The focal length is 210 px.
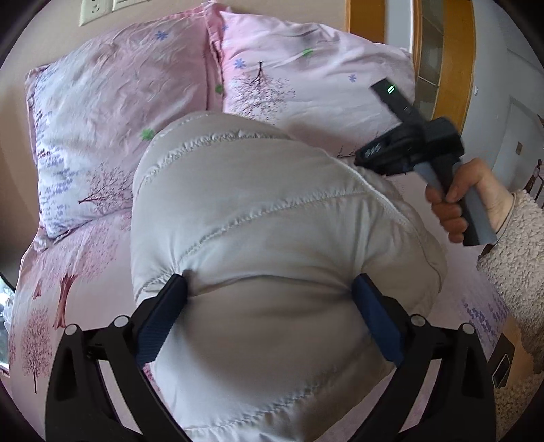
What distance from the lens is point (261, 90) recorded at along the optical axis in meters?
0.331

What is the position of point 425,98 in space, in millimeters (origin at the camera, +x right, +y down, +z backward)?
(1172, -933, -1060)

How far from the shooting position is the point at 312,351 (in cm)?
8.2

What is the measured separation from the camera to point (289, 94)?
0.337 m

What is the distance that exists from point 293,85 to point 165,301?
1.289 ft

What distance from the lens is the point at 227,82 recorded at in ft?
1.093

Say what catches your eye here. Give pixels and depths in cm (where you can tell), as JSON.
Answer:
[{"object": "bed", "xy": [68, 272]}, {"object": "wall socket", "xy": [93, 10]}, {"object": "puffy white jacket", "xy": [265, 217], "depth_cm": 11.4}]

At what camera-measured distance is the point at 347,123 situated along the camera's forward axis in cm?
38.0

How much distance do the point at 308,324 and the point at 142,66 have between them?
419 mm

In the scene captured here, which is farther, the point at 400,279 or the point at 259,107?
the point at 259,107

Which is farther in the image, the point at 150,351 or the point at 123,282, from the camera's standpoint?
the point at 123,282

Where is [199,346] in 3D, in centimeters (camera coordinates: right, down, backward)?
(-3.6, 6.1, -8.3)

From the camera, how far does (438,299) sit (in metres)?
0.186

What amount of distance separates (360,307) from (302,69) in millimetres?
402

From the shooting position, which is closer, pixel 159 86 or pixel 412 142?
pixel 412 142

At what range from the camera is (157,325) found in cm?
7.4

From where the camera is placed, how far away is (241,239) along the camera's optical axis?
10.9 centimetres

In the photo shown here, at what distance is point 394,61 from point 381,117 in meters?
0.167
